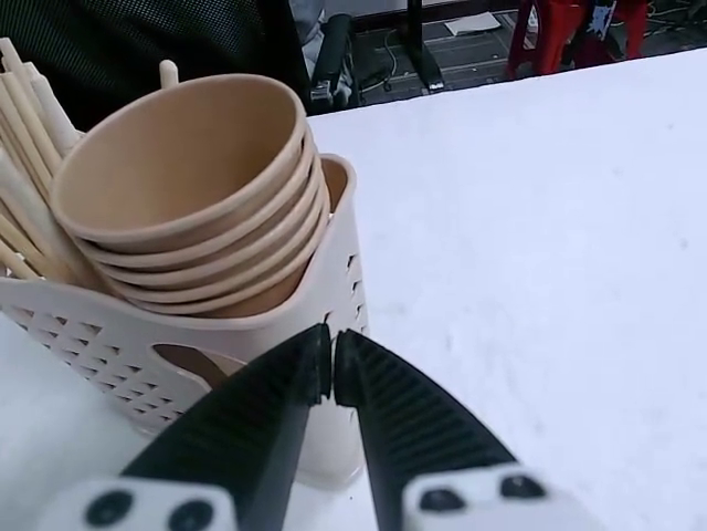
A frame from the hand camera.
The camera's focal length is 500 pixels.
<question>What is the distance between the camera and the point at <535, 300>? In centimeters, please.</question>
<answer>31 cm</answer>
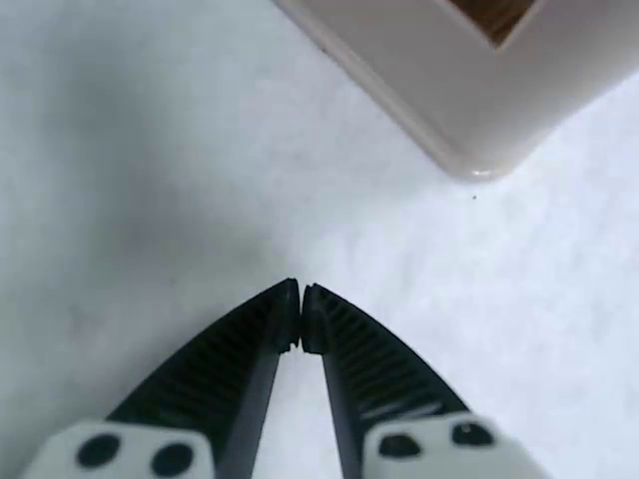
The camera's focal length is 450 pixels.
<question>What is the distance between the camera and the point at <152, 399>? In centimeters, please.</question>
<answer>9 cm</answer>
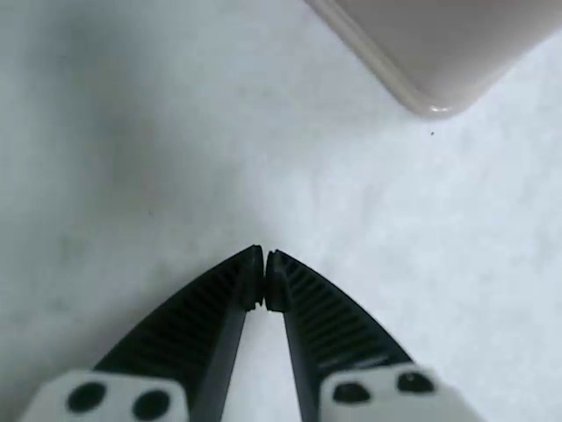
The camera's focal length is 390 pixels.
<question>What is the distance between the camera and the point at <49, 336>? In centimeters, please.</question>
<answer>13 cm</answer>
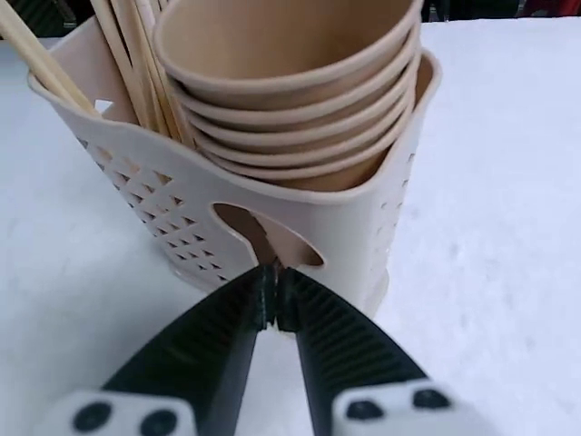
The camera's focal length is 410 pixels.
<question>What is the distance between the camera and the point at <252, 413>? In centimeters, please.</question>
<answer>23 cm</answer>
